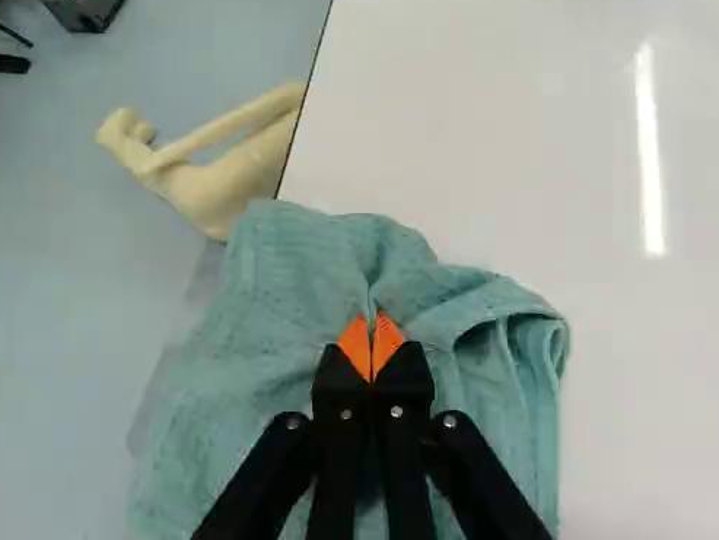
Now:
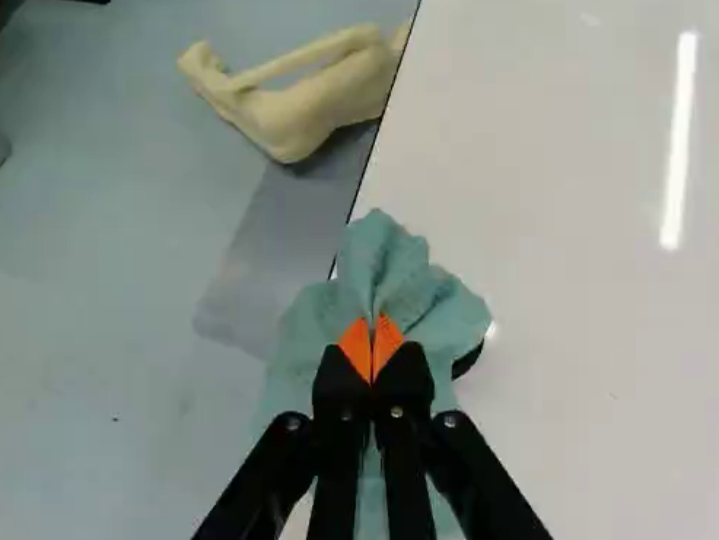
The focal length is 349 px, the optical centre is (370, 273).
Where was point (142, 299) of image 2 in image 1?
[68, 421]
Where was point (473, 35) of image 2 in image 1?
[369, 187]
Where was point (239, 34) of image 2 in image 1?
[168, 94]
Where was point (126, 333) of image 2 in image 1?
[51, 465]
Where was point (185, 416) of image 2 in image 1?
out of view
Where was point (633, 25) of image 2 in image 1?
[623, 145]
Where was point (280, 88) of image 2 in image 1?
[204, 163]
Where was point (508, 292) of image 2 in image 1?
out of view
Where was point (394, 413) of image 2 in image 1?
on the gripper
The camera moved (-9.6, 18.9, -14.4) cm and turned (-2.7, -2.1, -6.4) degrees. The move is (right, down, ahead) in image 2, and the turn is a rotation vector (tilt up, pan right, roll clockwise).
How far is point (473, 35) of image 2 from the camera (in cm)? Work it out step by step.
Same point in image 1: (369, 187)
Lens distortion: small
With the camera's turn undone = (369, 187) rotated by (2.7, 2.1, 6.4) degrees = (392, 170)
Disparity in y = 170 - 35 = 135 px
Pixels from centre = 170 - 273 = -103 px
Depth = (focal length × move down - pixels from centre × move ahead) / disparity = (349 × 18.9 - (-103) × (-14.4)) / 135 = (6596.1 - 1483.2) / 135 = 5112.9 / 135 = 37.9 cm
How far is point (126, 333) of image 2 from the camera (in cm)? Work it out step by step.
Same point in image 1: (51, 465)
Lens distortion: too large to triangulate
Estimated depth ≈ 112.8 cm
